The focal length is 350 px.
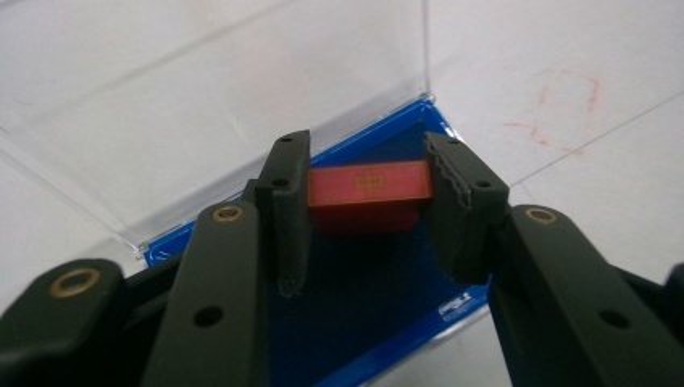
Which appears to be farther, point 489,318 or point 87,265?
point 489,318

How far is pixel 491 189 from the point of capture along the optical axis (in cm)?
7.8

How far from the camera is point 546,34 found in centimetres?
18.0

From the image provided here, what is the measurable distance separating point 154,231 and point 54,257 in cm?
4.4

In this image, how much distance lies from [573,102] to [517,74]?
2.9 centimetres

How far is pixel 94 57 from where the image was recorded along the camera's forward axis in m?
0.18

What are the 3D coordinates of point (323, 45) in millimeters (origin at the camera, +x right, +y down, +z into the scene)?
(-10, -77, 182)

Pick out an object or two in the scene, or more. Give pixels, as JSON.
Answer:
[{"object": "small red block", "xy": [370, 187]}]

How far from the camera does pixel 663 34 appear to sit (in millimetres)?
177

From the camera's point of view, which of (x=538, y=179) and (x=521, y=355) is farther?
(x=538, y=179)

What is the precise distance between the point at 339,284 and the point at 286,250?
5.3cm

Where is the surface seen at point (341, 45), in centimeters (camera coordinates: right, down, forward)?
(-0.1, -7.7, 18.1)

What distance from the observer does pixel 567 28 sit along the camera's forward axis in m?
0.18

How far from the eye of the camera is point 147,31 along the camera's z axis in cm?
18.8

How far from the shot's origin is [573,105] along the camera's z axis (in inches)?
6.56

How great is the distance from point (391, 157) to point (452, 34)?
8.4 cm

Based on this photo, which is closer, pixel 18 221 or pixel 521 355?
pixel 521 355

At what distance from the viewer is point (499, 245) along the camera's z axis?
3.16 inches
